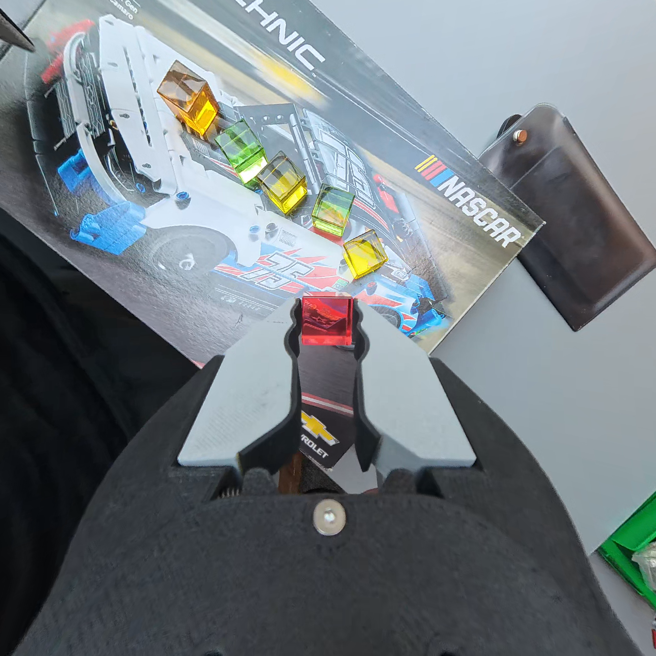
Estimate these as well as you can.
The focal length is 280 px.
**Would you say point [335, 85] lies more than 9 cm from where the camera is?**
Yes.

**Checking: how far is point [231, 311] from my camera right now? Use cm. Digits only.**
22

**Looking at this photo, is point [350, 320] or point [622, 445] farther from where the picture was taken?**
point [622, 445]

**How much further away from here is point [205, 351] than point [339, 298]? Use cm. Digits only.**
8

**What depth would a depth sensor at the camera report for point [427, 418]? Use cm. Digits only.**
7

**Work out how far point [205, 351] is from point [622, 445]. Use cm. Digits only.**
45

